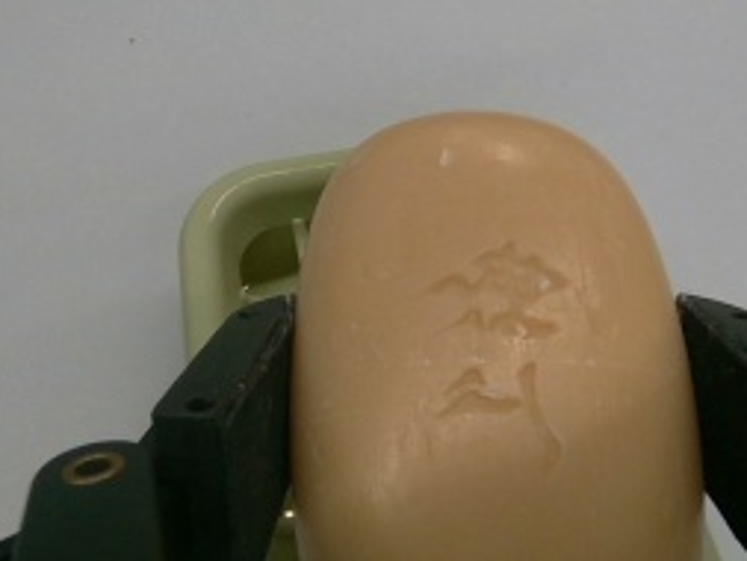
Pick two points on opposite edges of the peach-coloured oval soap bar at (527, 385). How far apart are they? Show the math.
Real span ≈ 5.1 cm
Edges: (296, 385), (689, 385)
Apparent span = 689 - 296 = 393 px
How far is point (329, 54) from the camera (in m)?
0.201
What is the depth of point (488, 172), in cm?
8.7
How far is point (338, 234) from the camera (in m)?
0.088
